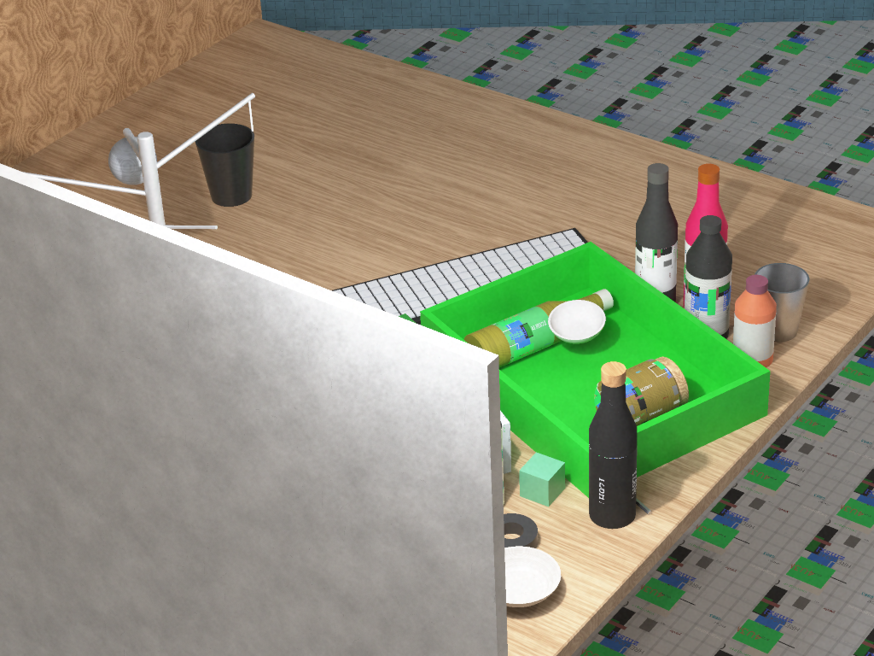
Compute the norm of the vector from the cube at (542,479) to the bottle at (709,277).
About 0.43 metres
From the cup at (228,163), how far is the bowl at (576,321)?
About 0.54 metres
What is the depth value of the cube at (542,479)?
About 2.66 metres
need width of the bowl at (576,321)
About 0.08 metres
Exceeds 0.03 metres in width: the bottle at (709,277)?
Yep
